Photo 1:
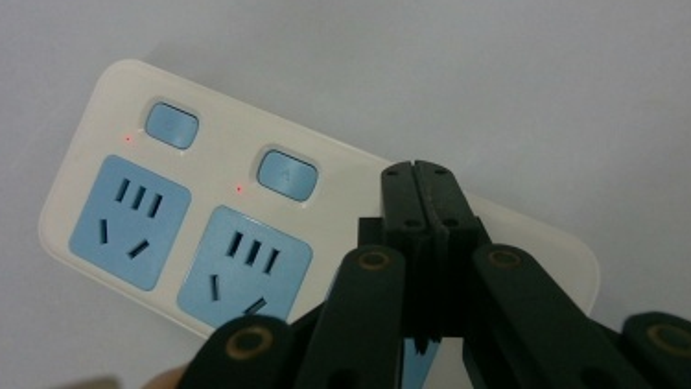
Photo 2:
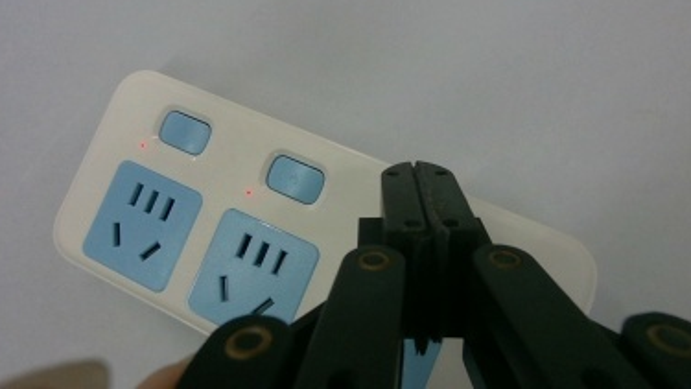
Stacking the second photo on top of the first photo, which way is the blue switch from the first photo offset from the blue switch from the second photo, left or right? Left
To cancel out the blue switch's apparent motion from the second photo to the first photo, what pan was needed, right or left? Left
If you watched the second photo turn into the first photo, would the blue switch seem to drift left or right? Left
